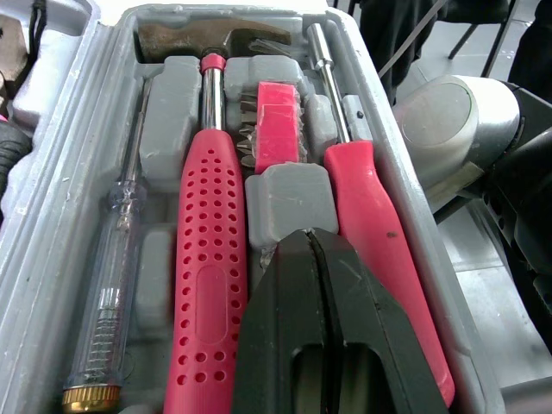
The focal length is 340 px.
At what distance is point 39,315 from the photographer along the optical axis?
89 mm

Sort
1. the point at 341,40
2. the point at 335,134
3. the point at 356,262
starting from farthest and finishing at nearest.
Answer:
the point at 341,40 > the point at 335,134 > the point at 356,262

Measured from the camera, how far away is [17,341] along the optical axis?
8.5cm

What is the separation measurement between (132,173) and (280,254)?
0.07 metres

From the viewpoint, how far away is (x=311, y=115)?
0.14 meters

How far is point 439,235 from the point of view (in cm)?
10.9

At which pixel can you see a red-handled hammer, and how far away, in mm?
(211,224), 104 mm

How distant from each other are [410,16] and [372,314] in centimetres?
94.1

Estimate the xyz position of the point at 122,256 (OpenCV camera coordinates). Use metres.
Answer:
(-0.046, 0.014, 0.098)

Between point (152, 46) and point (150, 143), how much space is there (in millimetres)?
65

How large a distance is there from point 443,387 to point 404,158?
0.08m

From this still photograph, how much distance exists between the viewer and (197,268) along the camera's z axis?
0.10 meters

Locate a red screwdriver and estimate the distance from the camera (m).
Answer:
[371, 224], 0.107 m

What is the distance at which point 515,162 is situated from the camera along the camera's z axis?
0.22 metres

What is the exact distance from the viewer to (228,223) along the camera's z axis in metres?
0.10

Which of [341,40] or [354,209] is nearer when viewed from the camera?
[354,209]

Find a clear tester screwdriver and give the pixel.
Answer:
(112, 285)

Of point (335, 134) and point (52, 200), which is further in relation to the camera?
point (335, 134)

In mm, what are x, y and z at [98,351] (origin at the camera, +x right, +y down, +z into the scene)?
(-47, 37, 87)

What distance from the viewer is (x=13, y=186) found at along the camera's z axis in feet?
0.34
